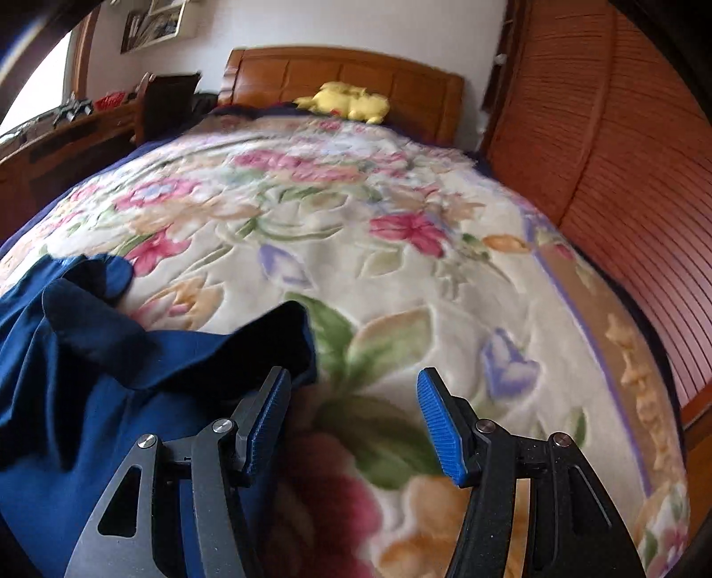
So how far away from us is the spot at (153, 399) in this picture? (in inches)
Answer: Its depth is about 6.0 in.
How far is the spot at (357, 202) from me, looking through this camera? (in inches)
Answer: It's roughly 20.0 in from the lens.
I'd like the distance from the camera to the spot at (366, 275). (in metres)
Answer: That's 0.345 m.
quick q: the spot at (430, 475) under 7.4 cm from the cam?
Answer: no
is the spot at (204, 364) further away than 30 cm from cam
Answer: no
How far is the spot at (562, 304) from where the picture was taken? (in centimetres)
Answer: 34.4 cm, roughly.
